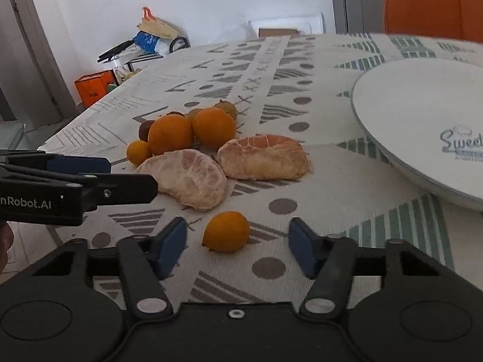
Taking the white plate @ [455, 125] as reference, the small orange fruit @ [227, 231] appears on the left side in the photo.
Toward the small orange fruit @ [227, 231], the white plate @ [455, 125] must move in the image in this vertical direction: down.
